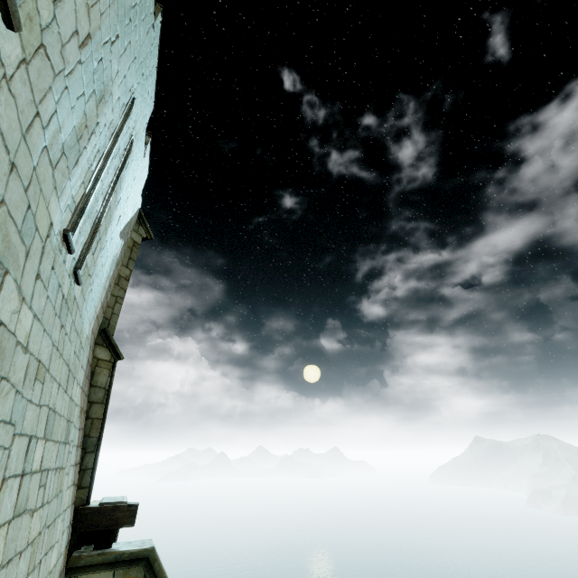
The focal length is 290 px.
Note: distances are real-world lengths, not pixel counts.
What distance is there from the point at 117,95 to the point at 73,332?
3973mm

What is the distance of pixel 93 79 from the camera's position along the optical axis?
11.7 ft

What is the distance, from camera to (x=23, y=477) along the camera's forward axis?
293 cm

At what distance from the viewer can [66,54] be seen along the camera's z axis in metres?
2.80

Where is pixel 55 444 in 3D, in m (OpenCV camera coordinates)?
(-3.43, 2.29, 4.25)

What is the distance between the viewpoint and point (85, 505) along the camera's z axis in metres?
6.68

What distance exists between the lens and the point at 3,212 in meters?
2.08

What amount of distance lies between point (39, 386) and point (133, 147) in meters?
5.64

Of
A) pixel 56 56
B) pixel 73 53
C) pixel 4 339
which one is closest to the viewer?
pixel 4 339

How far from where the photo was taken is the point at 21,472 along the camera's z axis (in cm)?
289

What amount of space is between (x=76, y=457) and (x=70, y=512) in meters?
1.06

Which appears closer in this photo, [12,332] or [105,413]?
[12,332]

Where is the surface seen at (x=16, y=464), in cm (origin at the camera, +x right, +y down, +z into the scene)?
(-259, 167, 275)

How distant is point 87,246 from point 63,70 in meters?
2.93

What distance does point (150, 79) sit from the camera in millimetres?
6789

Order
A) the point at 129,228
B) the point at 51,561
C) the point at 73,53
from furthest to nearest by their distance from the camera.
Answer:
the point at 129,228
the point at 51,561
the point at 73,53

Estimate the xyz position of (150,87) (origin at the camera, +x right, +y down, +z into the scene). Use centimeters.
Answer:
(-336, -489, 700)

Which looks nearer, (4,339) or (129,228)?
(4,339)

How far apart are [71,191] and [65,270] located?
3.54 feet

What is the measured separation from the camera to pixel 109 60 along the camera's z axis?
3.97 m

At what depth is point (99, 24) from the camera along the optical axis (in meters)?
3.39

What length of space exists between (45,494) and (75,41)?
17.8 ft

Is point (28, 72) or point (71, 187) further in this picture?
point (71, 187)
